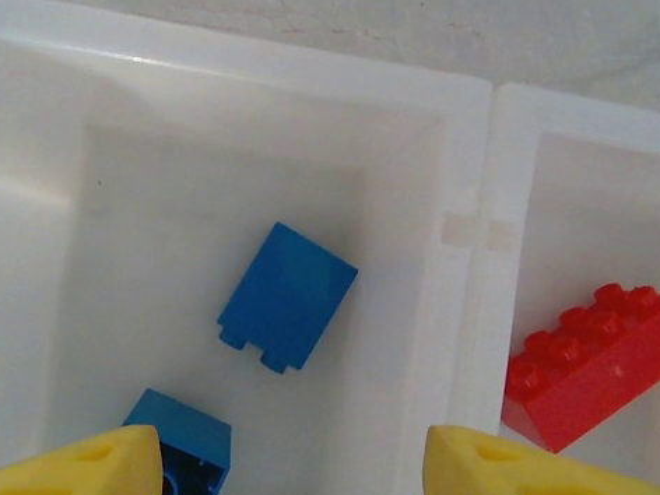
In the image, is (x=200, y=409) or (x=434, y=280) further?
(x=200, y=409)

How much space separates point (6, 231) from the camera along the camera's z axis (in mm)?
130

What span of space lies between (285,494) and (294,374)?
4.3 centimetres

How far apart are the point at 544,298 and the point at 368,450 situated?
0.10 m

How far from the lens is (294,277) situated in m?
0.18

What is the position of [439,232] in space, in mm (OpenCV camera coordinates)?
(24, -3, 124)

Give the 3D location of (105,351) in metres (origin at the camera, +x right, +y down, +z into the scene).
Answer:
(-0.077, 0.036, 0.183)

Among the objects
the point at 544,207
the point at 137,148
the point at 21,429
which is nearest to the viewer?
the point at 21,429

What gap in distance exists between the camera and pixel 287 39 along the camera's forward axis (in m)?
0.20

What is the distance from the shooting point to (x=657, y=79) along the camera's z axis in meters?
0.22

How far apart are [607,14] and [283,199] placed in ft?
0.48

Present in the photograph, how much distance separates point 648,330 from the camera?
17.9 centimetres

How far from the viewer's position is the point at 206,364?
0.19m

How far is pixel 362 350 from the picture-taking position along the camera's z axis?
0.17 meters

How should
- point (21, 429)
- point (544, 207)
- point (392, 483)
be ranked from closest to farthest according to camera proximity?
point (392, 483)
point (21, 429)
point (544, 207)

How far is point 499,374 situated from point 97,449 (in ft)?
0.28

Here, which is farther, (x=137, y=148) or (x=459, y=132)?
(x=137, y=148)

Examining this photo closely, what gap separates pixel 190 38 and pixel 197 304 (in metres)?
0.10

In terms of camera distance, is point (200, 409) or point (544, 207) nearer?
point (200, 409)

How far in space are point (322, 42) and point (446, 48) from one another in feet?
0.15

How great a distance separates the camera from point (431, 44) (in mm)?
207

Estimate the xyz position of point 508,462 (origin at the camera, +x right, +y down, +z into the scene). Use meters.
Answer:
(0.024, 0.029, 0.077)

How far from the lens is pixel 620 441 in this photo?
0.702ft
